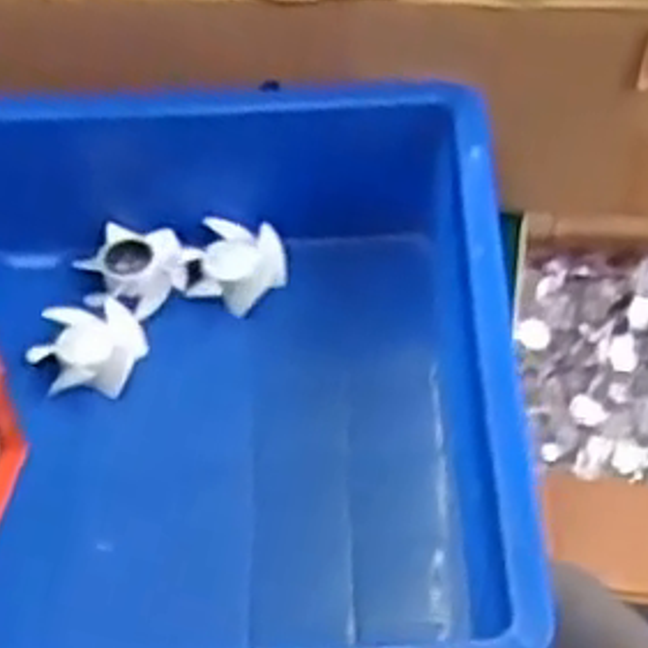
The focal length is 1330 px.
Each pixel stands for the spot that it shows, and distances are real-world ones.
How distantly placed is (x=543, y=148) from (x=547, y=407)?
74.6cm

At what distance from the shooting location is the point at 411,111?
0.587m

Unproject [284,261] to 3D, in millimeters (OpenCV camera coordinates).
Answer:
(-17, -28, 607)

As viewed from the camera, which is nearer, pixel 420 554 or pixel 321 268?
pixel 420 554

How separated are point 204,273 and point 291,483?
0.368ft

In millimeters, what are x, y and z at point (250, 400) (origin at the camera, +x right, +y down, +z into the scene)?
(-32, 33, 574)

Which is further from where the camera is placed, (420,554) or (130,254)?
(130,254)

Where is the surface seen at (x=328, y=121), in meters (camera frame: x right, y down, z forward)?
(0.002, -0.089, 0.593)

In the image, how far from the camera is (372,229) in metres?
0.623

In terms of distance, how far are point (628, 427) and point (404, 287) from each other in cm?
79.9

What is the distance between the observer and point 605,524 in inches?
40.79

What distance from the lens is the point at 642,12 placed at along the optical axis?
1.839 feet

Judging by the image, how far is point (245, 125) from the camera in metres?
0.592

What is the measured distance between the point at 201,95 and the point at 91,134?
5.3 centimetres

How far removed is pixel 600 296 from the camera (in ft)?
4.700

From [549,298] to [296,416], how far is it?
91.2 cm

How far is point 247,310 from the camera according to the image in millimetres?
598

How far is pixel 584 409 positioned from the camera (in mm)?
1352

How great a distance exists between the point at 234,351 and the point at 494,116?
6.32 inches

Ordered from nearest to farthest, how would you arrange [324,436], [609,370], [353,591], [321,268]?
[353,591]
[324,436]
[321,268]
[609,370]

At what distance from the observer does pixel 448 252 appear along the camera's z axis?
61.2cm

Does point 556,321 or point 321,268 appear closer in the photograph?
point 321,268

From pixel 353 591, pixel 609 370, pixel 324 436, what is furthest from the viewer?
pixel 609 370
